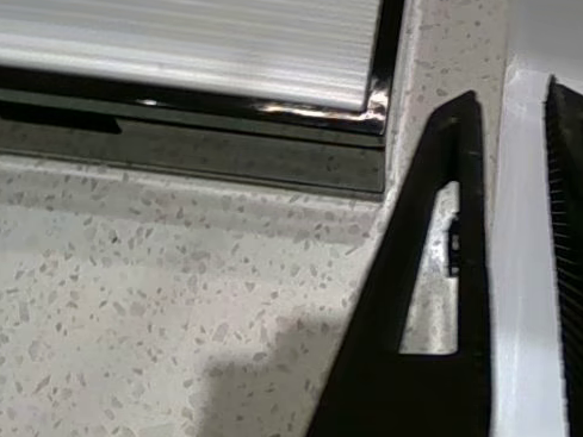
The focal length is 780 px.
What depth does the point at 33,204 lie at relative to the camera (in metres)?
0.316

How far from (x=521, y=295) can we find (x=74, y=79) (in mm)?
258

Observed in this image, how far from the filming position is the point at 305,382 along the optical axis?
28.6 cm

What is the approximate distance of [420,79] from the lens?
0.322 m

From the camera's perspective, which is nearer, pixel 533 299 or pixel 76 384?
pixel 76 384

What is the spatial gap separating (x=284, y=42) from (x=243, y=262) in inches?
3.50

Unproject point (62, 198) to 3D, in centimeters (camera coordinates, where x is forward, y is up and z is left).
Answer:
(31.5, 0.9, 8.4)

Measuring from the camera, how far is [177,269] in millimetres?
303

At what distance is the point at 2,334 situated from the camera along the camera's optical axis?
30.2 cm

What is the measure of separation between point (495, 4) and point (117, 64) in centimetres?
16.8

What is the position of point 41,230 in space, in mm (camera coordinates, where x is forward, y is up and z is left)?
(312, -3, 90)

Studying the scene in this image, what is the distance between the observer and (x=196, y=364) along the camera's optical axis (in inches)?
11.49

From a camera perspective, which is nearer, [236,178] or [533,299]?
[236,178]

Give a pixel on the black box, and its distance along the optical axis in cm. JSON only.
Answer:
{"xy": [48, 125], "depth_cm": 28.2}

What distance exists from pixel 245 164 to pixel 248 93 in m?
0.044

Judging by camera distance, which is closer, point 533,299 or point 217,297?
point 217,297

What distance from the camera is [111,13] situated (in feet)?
0.855

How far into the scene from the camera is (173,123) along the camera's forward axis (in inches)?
10.28
